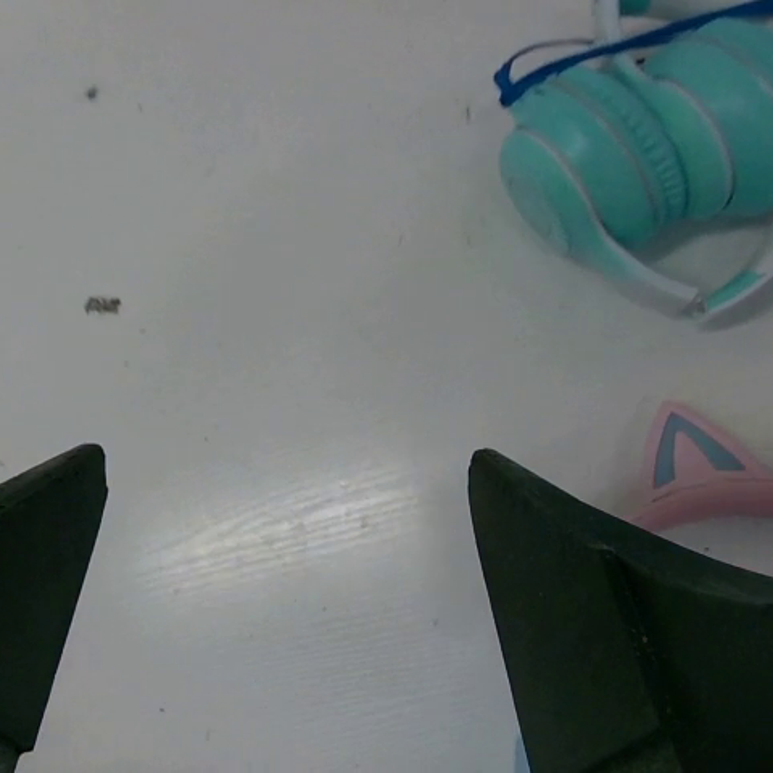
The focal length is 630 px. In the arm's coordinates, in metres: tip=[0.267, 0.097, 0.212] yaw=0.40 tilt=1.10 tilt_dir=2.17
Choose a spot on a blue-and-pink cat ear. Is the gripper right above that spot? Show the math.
Blue-and-pink cat ear: pixel (690, 451)
Going straight down, the gripper lands at: (440, 486)
Gap right in the image ≈ 0.115 m
Gap up in the image ≈ 0.013 m
Image right, in the arm's axes = (cos(yaw), sin(yaw)) = (cos(0.40), sin(0.40)) = (0.921, 0.389)
Image up, in the arm's axes = (-sin(yaw), cos(yaw)) = (-0.389, 0.921)
Move = gap right · image right + gap up · image up = 0.115 · (0.921, 0.389) + 0.013 · (-0.389, 0.921) = (0.101, 0.057) m
Target = tip + move = (0.267, 0.097) + (0.101, 0.057) = (0.368, 0.154) m
Distance to move = √(0.101² + 0.057²) = 0.116 m
Lined up (within 0.02 m)? 0.116 ≥ 0.02, so no
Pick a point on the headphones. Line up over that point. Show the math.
Headphones: pixel (625, 148)
Going straight down, the gripper lands at: (440, 486)
Gap right in the image ≈ 0.096 m
Gap up in the image ≈ 0.137 m
Image right, in the arm's axes = (cos(yaw), sin(yaw)) = (cos(0.40), sin(0.40)) = (0.921, 0.389)
Image up, in the arm's axes = (-sin(yaw), cos(yaw)) = (-0.389, 0.921)
Move = gap right · image right + gap up · image up = 0.096 · (0.921, 0.389) + 0.137 · (-0.389, 0.921) = (0.035, 0.164) m
Target = tip + move = (0.267, 0.097) + (0.035, 0.164) = (0.302, 0.261) m
Distance to move = √(0.035² + 0.164²) = 0.168 m
Lined up to begin with (within 0.02 m)? 0.168 ≥ 0.02, so no
